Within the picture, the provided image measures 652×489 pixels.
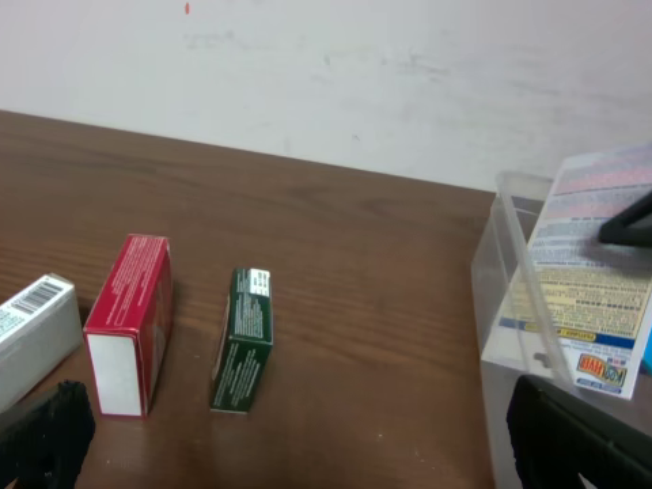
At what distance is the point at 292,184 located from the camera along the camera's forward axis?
543 millimetres

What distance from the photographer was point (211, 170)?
1.756ft

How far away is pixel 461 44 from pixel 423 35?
45 millimetres

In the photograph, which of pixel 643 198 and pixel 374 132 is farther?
pixel 374 132

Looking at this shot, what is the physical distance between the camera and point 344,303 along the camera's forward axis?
1.225 ft

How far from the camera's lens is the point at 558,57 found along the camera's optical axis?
0.523m

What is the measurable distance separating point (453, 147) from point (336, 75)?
0.178 m

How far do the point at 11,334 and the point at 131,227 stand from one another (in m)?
0.198

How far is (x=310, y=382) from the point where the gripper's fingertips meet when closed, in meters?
0.213

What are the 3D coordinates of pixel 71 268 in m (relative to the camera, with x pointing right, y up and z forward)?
(-0.210, -0.020, 0.346)

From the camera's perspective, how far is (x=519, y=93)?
0.546 m

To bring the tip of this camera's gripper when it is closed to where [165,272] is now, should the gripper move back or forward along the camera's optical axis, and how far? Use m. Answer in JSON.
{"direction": "forward", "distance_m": 0.177}

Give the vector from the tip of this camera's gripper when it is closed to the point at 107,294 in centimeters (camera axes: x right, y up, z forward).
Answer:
(-11.0, 0.7, 13.6)

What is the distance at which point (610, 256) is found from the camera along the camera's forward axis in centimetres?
30.3

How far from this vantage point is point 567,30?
0.507 meters

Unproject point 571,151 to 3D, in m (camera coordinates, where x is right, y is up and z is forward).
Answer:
(0.309, 0.118, 0.583)

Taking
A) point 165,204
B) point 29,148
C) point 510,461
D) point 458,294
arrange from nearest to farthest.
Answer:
1. point 510,461
2. point 458,294
3. point 165,204
4. point 29,148

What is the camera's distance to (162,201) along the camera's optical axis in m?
0.458

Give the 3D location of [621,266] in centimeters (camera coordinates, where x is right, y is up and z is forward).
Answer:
(18.9, -1.4, 29.8)

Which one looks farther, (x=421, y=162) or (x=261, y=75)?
(x=421, y=162)

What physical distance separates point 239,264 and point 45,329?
0.568 ft

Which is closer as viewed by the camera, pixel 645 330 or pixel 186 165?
pixel 645 330

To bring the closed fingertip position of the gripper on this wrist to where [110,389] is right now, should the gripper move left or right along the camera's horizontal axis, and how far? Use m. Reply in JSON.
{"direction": "left", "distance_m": 0.111}

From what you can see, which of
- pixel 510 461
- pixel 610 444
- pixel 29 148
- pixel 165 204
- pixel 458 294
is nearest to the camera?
pixel 610 444

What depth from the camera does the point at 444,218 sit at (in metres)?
0.534

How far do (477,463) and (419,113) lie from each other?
418 mm

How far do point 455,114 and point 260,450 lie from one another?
46.5 cm
